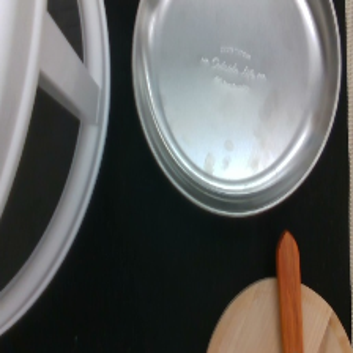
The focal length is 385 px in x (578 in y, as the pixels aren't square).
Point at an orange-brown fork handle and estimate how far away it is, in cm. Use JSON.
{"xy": [289, 292], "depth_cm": 30.6}
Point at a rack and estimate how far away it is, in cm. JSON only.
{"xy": [74, 158], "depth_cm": 30.0}
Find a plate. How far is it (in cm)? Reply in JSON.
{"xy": [242, 103], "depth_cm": 32.2}
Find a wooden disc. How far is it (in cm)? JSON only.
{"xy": [264, 326], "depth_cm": 31.5}
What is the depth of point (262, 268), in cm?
31.9
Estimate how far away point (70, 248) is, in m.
0.318
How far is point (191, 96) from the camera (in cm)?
32.1
